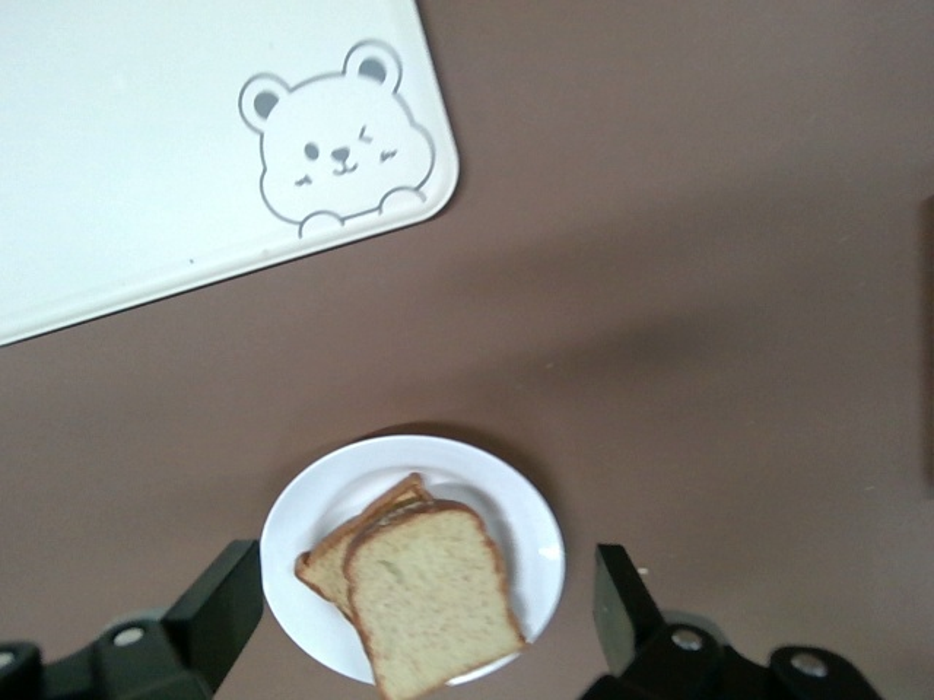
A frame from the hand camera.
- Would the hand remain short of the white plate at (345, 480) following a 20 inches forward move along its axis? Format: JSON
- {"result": false}
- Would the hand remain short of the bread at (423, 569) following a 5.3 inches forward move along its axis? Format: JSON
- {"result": true}
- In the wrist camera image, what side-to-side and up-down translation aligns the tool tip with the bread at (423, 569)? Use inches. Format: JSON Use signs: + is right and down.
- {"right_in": -1, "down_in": 5}
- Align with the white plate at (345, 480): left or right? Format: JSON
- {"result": "left"}
